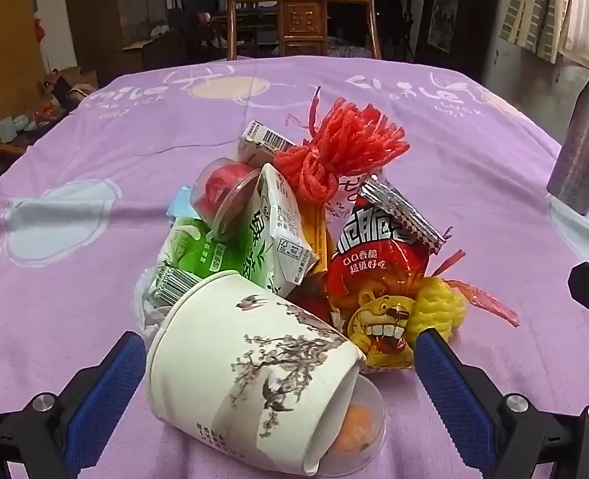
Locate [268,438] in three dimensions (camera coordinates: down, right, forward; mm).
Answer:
(71, -8, 102)

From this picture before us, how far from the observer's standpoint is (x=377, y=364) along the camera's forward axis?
15.3cm

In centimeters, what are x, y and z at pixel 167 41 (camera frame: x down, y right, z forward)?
(-167.2, -105.5, 226.7)

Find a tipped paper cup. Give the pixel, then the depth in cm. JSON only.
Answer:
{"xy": [248, 374], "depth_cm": 11.2}

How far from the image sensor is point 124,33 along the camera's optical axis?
1.754 metres

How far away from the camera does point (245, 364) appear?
115mm

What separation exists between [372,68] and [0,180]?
0.757 metres

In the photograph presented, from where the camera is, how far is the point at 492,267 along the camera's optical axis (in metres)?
0.239

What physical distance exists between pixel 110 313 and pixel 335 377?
172 millimetres

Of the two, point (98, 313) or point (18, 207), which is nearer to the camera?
point (98, 313)

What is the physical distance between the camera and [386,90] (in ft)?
1.801

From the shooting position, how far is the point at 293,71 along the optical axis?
2.095ft

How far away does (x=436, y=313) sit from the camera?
157 mm

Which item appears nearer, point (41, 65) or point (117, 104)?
point (117, 104)

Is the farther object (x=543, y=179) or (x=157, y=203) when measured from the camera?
(x=543, y=179)

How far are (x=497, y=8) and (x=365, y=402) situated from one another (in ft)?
6.419

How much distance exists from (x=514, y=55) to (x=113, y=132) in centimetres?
178.3

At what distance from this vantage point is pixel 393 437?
0.488ft
